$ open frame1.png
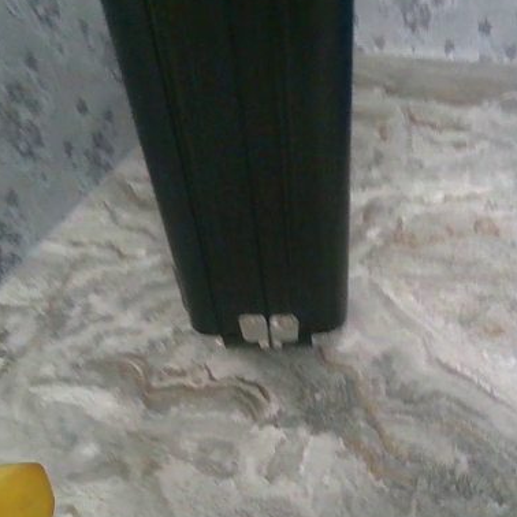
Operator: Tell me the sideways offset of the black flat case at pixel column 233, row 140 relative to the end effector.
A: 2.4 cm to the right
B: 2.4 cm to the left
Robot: B: 2.4 cm to the left
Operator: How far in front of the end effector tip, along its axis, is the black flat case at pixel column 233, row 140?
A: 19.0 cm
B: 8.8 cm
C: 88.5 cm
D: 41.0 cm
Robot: B: 8.8 cm
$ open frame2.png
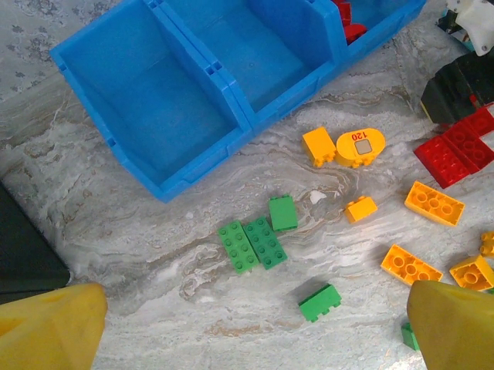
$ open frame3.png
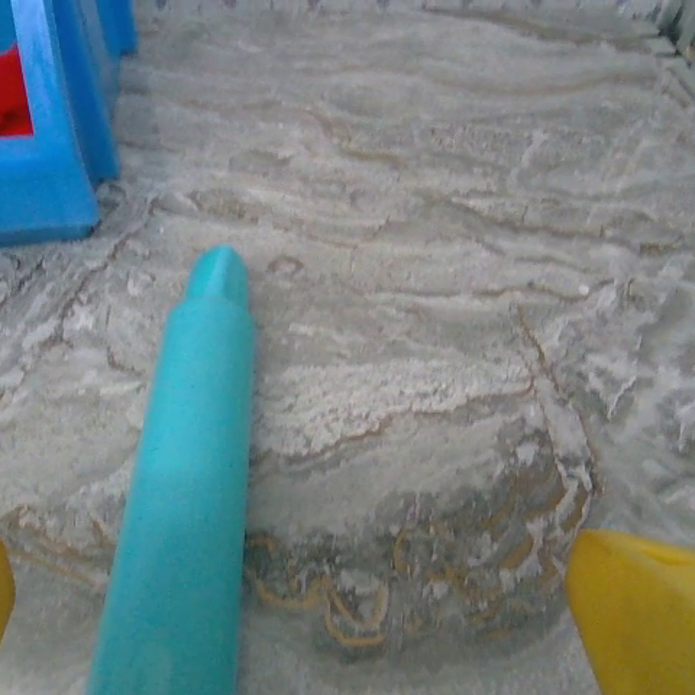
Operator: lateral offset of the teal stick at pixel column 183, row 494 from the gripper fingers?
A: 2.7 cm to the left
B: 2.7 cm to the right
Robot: A: 2.7 cm to the left
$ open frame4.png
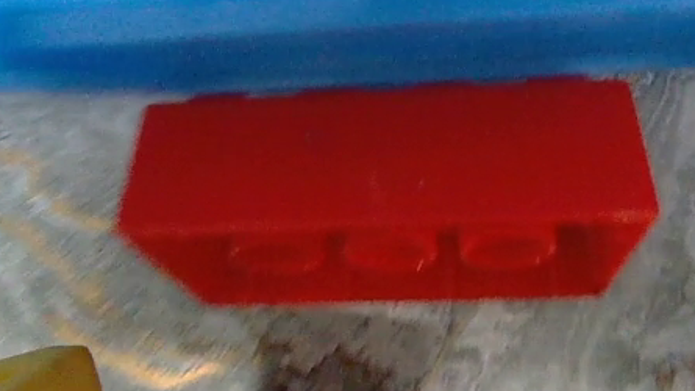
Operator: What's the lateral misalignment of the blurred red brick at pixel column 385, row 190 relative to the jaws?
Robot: 0.2 cm to the left
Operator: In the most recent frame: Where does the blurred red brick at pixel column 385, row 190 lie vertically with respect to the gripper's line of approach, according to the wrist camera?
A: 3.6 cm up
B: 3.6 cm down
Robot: A: 3.6 cm up
